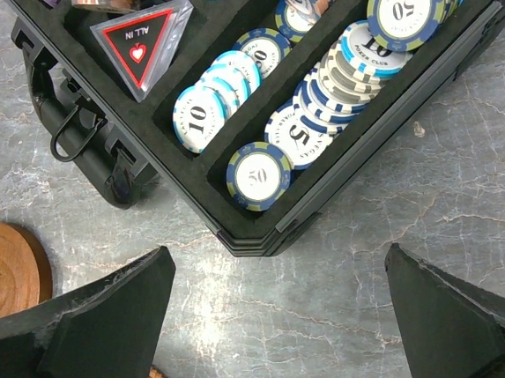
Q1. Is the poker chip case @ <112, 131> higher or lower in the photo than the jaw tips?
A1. Higher.

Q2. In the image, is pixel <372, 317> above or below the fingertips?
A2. Below.

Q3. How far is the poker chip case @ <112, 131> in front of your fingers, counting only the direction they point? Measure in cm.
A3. 10.8 centimeters.

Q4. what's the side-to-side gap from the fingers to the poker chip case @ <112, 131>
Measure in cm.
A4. Left 10.5 centimeters.

